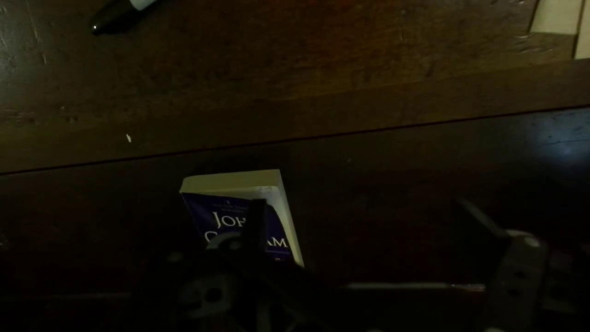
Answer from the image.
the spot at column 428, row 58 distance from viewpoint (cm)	27.1
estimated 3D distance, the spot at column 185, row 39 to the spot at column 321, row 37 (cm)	11.7
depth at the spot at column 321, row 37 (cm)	27.3
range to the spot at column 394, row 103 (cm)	29.5
